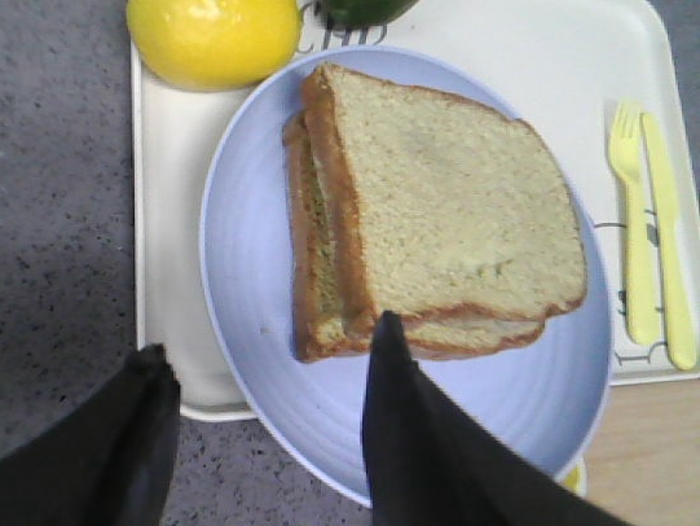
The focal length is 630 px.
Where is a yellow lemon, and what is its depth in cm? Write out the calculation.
Location: (210, 29)
Edge pixels: (130, 30), (299, 30)
Size in pixels = 299 − 130 = 169 px
Actual size ≈ 7.2 cm
Distance from the camera = focal length × actual size / size in pixels = 630 × 7.2 / 169 = 26.8 cm
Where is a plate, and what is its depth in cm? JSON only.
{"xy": [537, 397], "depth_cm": 32.4}
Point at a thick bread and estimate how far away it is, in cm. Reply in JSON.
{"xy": [454, 219], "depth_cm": 26.2}
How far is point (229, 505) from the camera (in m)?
0.271
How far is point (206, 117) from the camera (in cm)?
30.1
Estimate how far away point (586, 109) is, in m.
0.419
